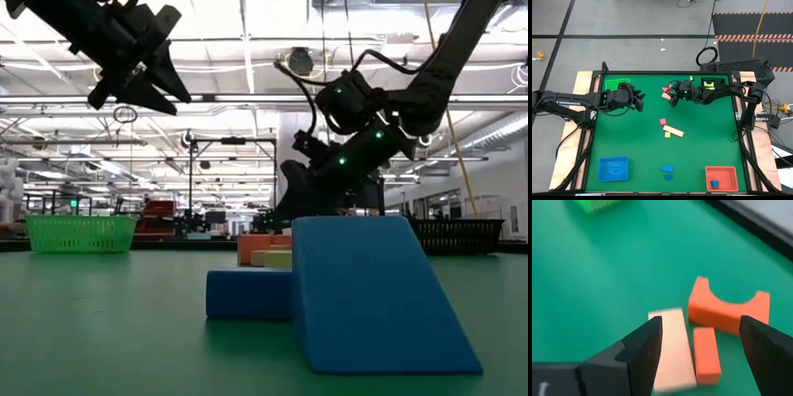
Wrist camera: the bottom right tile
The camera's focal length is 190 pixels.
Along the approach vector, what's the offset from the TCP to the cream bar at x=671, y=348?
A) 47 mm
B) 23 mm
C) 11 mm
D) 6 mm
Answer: B
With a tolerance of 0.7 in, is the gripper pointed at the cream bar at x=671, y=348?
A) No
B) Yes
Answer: A
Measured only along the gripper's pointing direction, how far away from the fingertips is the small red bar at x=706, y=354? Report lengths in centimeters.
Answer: 1.1 cm
